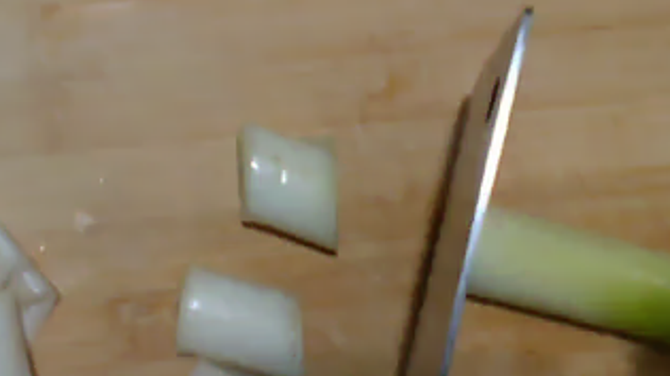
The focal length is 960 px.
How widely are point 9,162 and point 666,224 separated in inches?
7.12

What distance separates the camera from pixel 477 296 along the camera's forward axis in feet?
0.86

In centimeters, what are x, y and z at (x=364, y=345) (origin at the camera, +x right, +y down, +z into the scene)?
(0.8, 4.3, 26.2)

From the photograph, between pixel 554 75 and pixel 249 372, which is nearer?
pixel 249 372

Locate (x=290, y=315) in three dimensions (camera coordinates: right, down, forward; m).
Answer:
(-0.012, 0.034, 0.254)

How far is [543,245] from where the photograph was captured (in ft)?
0.85

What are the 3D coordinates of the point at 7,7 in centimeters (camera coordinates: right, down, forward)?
(-8.6, -4.8, 25.2)

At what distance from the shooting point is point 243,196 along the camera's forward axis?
0.847 ft

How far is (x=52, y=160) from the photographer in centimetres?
25.1

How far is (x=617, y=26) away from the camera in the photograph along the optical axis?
0.913 ft

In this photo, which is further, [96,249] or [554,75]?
[554,75]

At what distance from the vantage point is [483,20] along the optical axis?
272mm

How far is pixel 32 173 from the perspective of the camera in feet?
0.82

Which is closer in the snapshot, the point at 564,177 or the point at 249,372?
the point at 249,372

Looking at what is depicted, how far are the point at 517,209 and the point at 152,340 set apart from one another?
107 mm

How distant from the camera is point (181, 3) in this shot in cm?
25.9

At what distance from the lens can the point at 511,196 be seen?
27.1cm

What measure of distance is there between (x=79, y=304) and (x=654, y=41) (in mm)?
174

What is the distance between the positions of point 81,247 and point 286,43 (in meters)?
0.08

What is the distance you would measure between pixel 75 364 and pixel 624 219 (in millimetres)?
156
